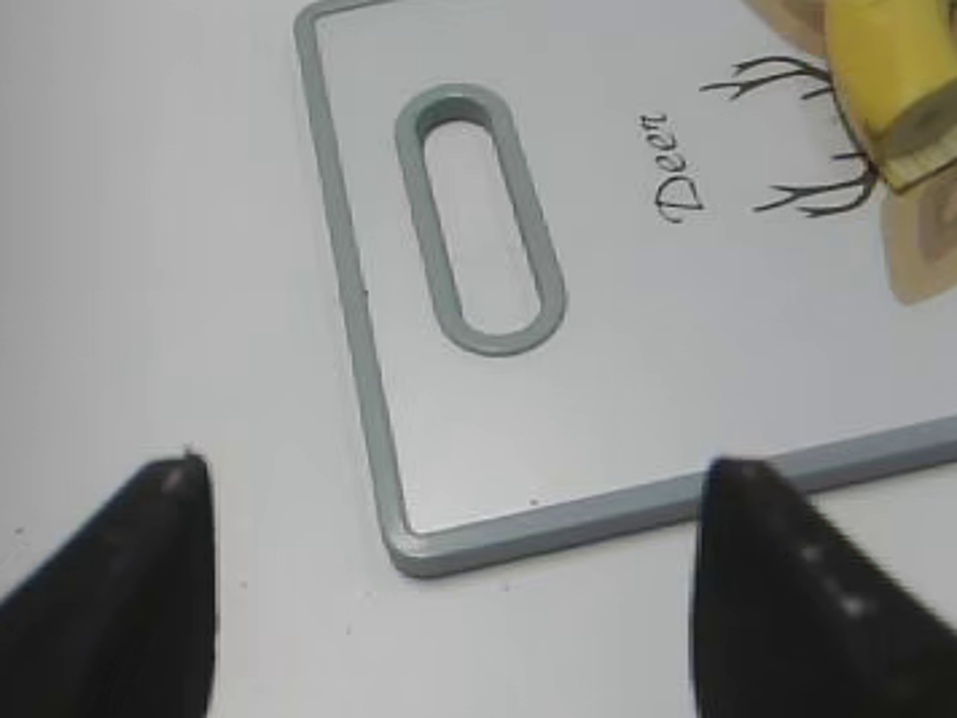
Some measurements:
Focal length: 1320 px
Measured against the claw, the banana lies right.
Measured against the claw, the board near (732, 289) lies right.
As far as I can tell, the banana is 39.2cm from the camera.
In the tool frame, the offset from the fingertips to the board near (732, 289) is 8.6cm to the right, 8.5cm down and 25.3cm forward.
